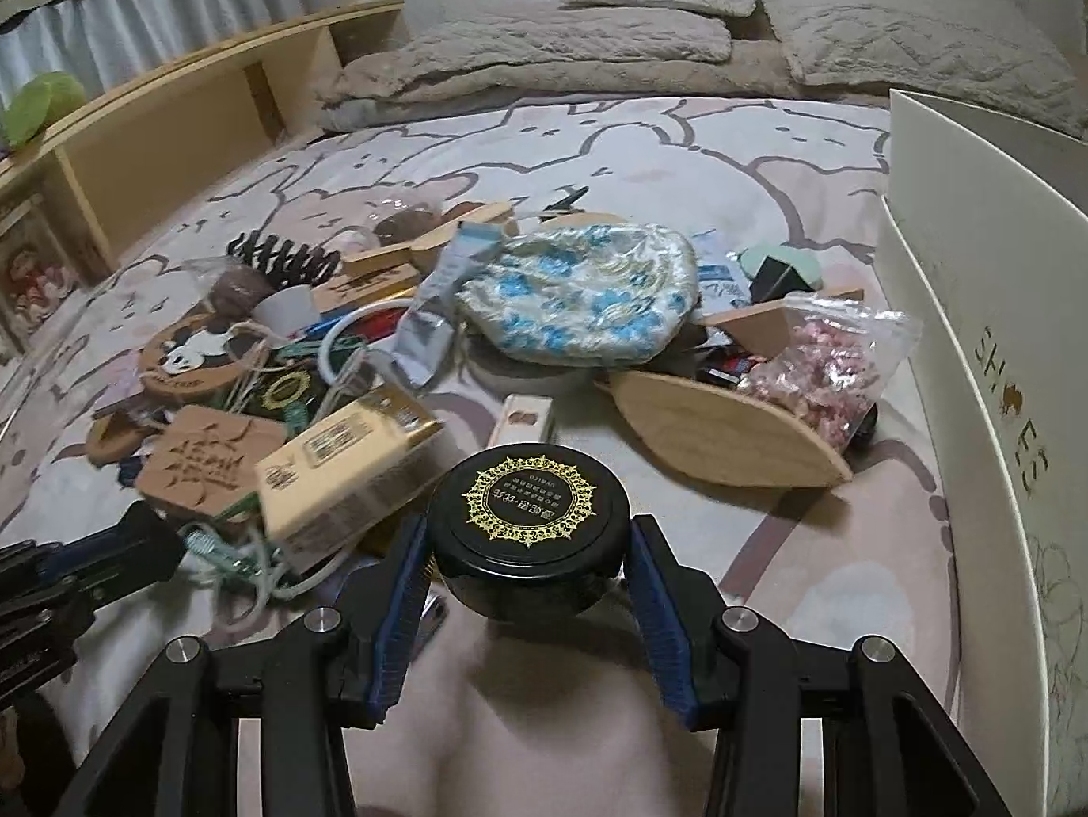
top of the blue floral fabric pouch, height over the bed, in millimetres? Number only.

44

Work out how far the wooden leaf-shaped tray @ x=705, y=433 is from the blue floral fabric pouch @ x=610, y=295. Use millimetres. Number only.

73

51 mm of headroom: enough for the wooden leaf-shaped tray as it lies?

Yes.

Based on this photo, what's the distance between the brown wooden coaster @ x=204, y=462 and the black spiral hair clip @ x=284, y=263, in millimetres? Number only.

184

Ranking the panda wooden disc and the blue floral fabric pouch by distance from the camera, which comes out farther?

panda wooden disc

